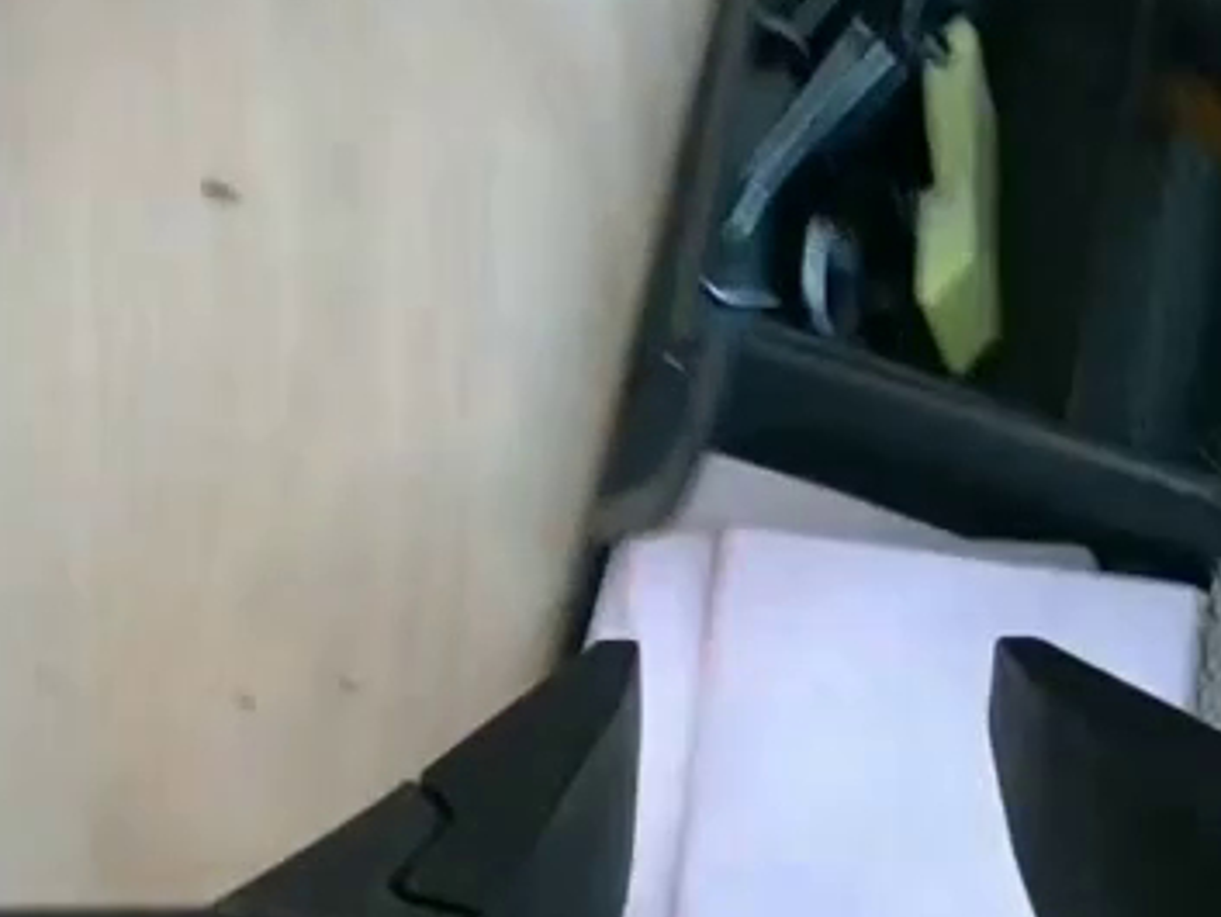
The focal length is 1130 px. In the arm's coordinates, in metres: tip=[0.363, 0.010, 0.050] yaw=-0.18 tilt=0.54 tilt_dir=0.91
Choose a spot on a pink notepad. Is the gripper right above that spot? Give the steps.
Pink notepad: pixel (925, 745)
Going straight down, the gripper lands at: (665, 661)
Error right in the image ≈ 0.043 m
Error up in the image ≈ -0.013 m
Image right, in the arm's axes = (cos(yaw), sin(yaw)) = (cos(-0.18), sin(-0.18)) = (0.984, -0.179)
Image up, in the arm's axes = (-sin(yaw), cos(yaw)) = (0.179, 0.984)
Move = error right × image right + error up × image up = 0.043 × (0.984, -0.179) + (-0.013) × (0.179, 0.984) = (0.040, -0.020) m
Target = tip + move = (0.363, 0.010) + (0.040, -0.020) = (0.403, -0.010) m
Length of the move = √(0.040² + (-0.020)²) = 0.045 m
Lined up (within 0.02 m)? 0.045 ≥ 0.02, so no
